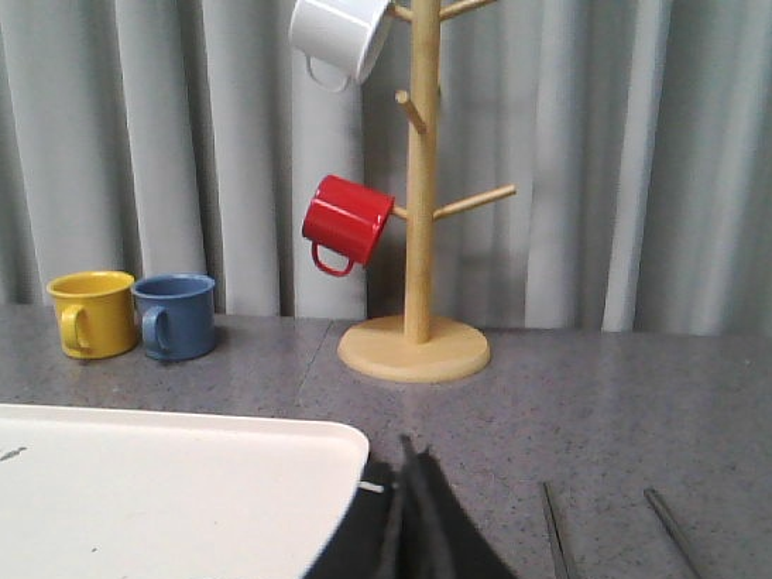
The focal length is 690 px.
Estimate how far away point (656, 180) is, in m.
0.710
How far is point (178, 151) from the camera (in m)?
0.738
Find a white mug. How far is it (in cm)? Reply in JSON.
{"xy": [338, 37], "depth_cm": 55.4}
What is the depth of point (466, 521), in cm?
9.2
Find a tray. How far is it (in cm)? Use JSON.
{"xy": [115, 524], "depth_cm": 42.0}
